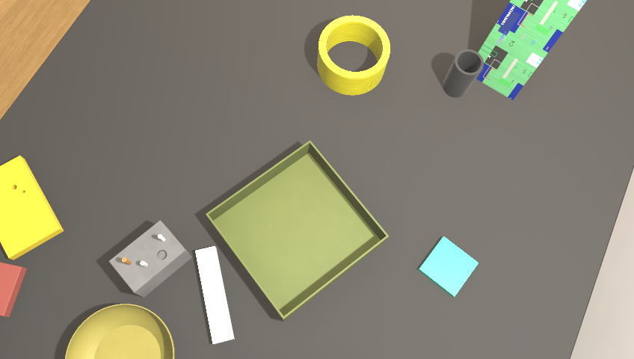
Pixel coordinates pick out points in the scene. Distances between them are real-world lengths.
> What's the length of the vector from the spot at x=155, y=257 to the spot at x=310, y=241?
About 189mm.
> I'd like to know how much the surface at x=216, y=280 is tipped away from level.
About 0 degrees.
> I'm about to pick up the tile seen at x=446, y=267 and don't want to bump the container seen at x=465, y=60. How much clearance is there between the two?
About 201mm.
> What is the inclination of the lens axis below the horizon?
About 72 degrees.
